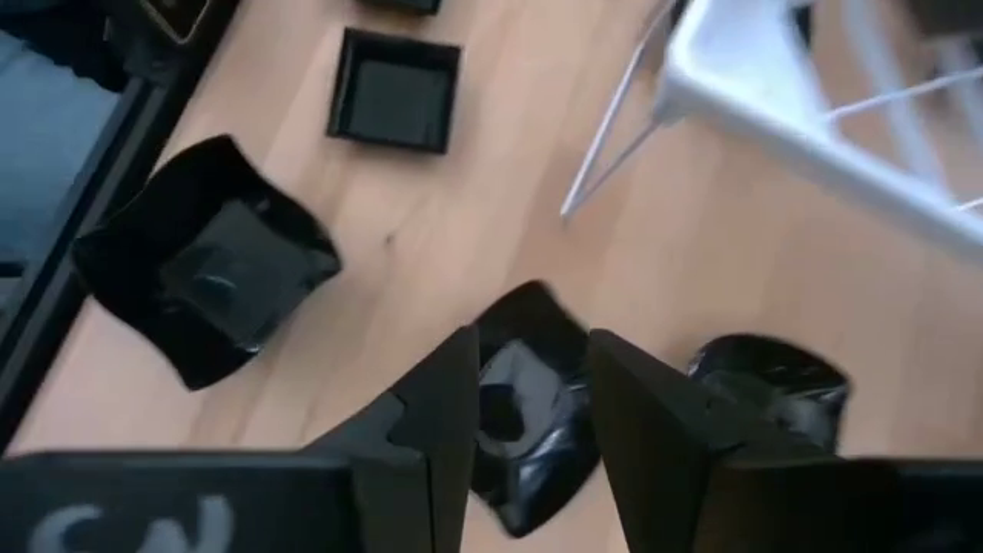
1. how far from the black plate at <522, 415> are the gripper tips right now
In cm, please.
13.2
